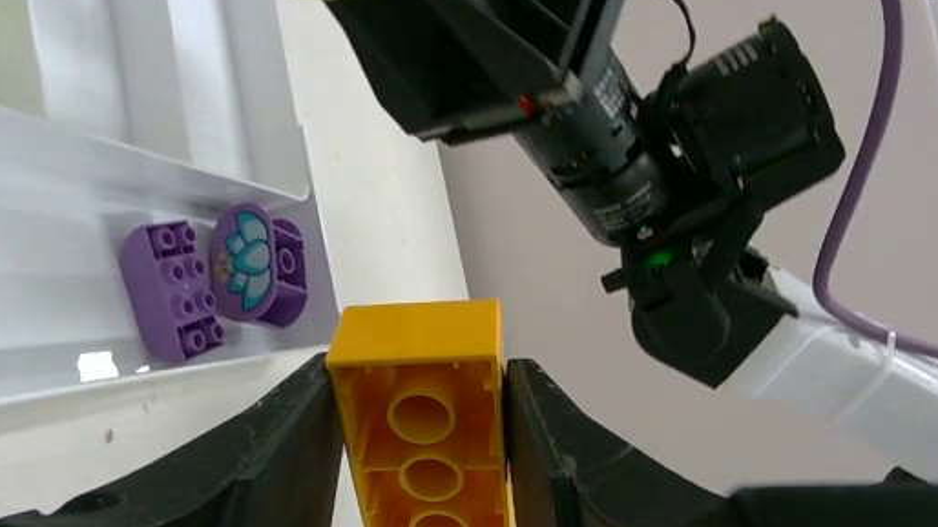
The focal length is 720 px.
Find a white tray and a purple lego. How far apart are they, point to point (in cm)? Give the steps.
White tray: at (8, 210), depth ~ 26.9 cm
Purple lego: at (165, 274), depth ~ 31.4 cm
Gap across the image ~ 4.8 cm
Depth gap = 31.4 - 26.9 = 4.5 cm
Total distance = sqrt(gap across the image**2 + depth gap**2) = sqrt(4.8**2 + 4.5**2) = 6.6 cm
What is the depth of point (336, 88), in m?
0.59
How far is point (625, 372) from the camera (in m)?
0.83
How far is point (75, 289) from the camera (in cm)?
29.2
